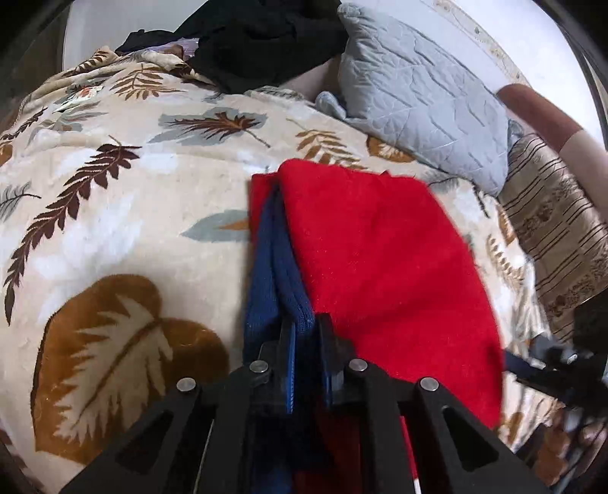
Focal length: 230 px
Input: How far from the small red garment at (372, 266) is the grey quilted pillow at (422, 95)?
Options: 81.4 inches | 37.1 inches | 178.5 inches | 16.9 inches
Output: 16.9 inches
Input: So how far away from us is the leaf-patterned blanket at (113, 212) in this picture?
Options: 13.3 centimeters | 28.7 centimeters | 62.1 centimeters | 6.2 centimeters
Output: 13.3 centimeters
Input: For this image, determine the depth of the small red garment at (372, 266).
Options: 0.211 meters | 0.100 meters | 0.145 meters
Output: 0.145 meters
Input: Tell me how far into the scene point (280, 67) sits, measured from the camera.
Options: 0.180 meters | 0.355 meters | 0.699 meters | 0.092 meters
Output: 0.355 meters
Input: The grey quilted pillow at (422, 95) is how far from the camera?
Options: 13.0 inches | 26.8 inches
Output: 13.0 inches
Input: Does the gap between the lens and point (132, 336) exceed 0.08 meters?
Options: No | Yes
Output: Yes
